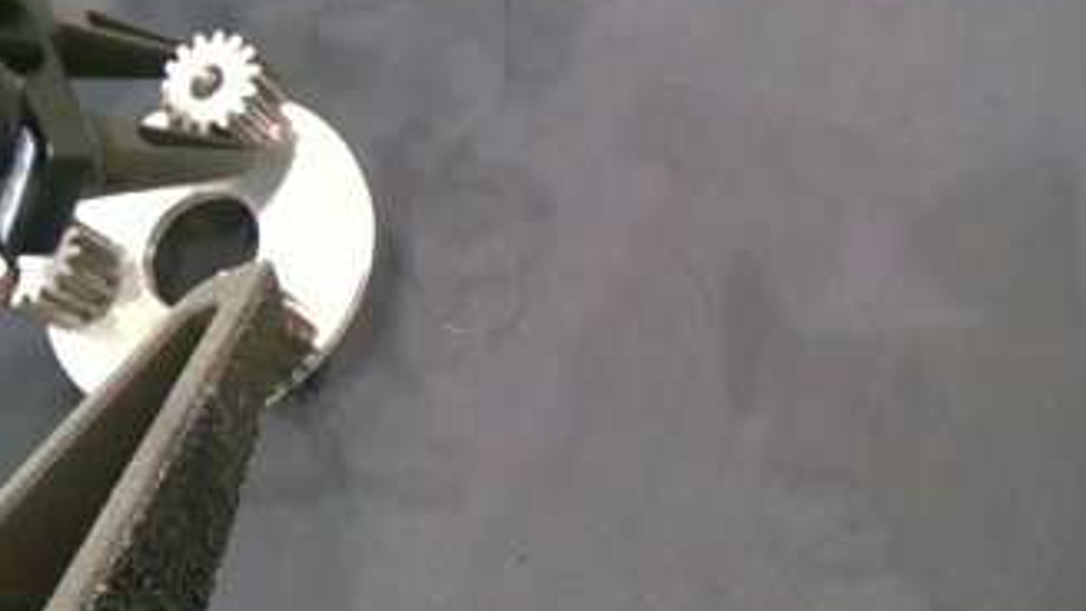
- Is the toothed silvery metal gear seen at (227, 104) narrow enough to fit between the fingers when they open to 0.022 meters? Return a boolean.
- false
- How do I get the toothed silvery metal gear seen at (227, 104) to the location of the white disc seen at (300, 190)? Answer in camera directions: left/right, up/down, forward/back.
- right: 0.017 meters; down: 0.026 meters; forward: 0.035 meters
